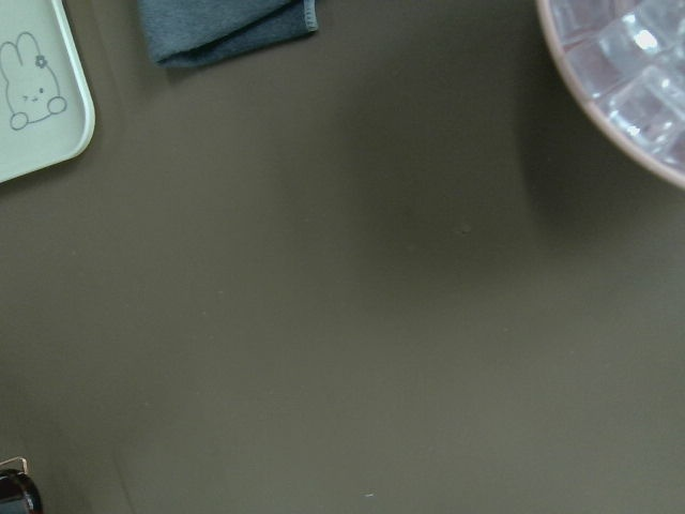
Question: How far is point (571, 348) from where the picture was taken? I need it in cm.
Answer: about 29.5 cm

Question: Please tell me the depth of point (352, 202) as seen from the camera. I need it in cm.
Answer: about 31.5 cm

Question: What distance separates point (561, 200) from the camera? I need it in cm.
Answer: about 27.8 cm

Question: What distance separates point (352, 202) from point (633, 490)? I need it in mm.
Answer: about 249 mm

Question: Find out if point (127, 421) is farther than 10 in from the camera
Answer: yes

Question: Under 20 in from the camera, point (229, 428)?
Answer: yes

